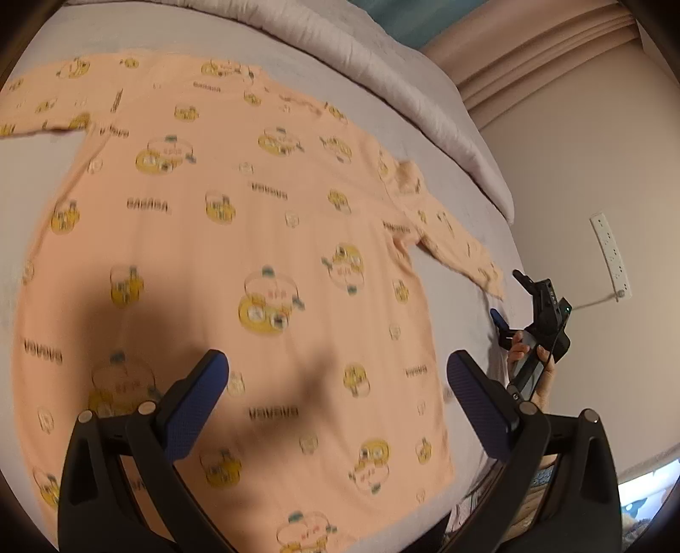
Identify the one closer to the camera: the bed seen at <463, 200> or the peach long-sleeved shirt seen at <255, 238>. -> Of the bed seen at <463, 200> and the peach long-sleeved shirt seen at <255, 238>, the shallower in depth is the peach long-sleeved shirt.
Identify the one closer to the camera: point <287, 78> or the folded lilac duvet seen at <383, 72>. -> Of point <287, 78> and the folded lilac duvet seen at <383, 72>, the shallower in depth is point <287, 78>.
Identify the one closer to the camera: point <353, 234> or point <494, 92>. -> Of point <353, 234> and point <494, 92>, the shallower in depth is point <353, 234>.
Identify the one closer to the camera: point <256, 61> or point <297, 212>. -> Of point <256, 61> and point <297, 212>, the shallower in depth is point <297, 212>.
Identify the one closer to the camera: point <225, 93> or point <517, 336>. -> Of point <225, 93> and point <517, 336>, the shallower in depth is point <225, 93>.
